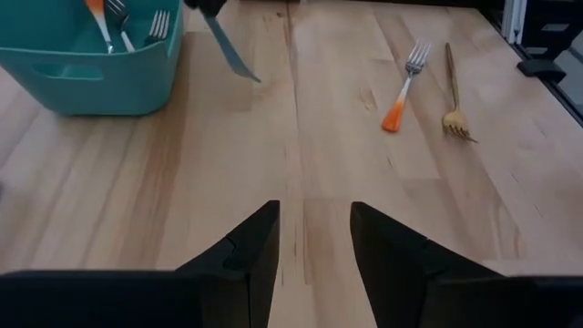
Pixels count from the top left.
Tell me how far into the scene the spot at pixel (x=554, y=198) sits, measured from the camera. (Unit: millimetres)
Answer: 277 mm
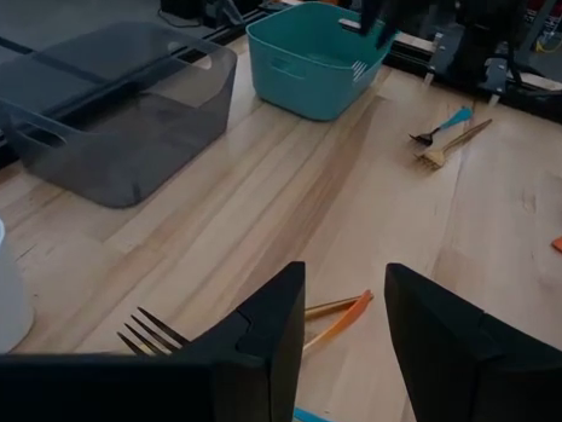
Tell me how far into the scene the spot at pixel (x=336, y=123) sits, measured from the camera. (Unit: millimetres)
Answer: 492 mm
